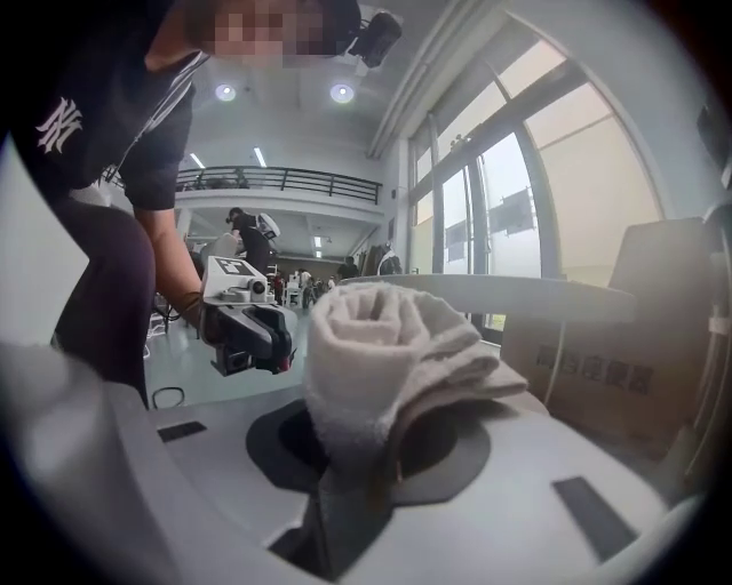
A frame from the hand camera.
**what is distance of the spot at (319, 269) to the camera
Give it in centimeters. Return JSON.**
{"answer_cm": 618.4}

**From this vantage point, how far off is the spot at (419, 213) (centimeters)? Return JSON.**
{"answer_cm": 343.2}

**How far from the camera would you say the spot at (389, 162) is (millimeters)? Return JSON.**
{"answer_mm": 4221}

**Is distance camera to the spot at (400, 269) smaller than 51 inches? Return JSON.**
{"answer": false}

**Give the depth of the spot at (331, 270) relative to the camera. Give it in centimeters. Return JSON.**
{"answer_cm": 629.6}

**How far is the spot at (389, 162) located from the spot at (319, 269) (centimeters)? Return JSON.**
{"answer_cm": 421.5}

